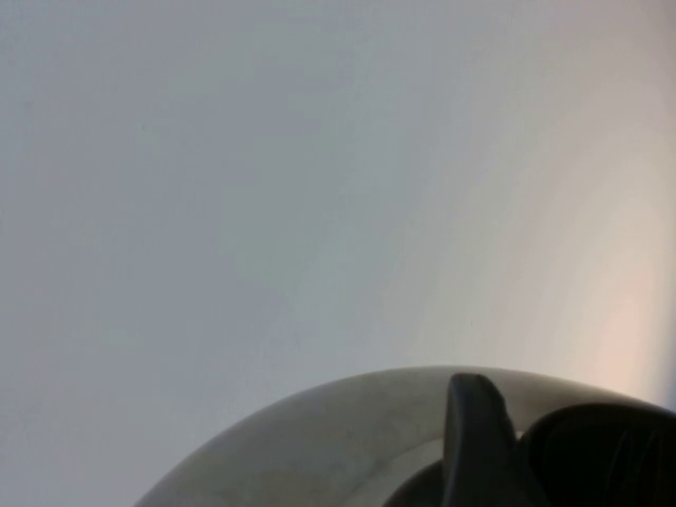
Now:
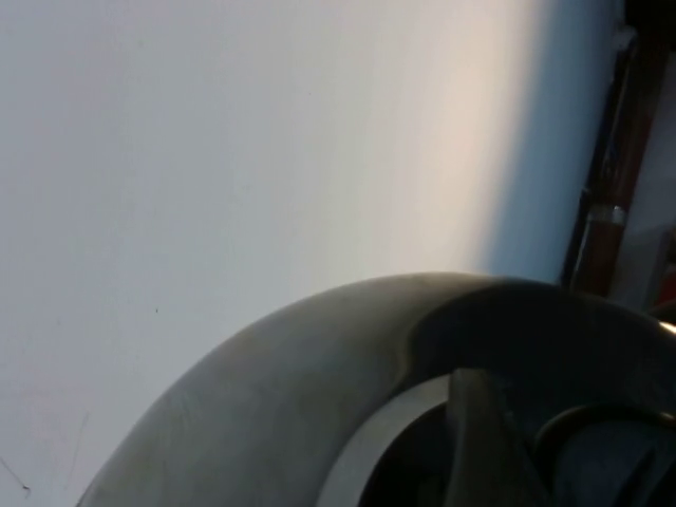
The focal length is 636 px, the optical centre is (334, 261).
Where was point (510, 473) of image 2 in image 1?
on the gripper
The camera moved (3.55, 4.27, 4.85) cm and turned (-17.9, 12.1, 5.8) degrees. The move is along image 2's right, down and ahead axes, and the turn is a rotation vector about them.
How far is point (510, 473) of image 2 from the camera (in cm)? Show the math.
Match in image 1: it moves with the camera, so can't triangulate
Estimated depth ≈ 7.9 cm
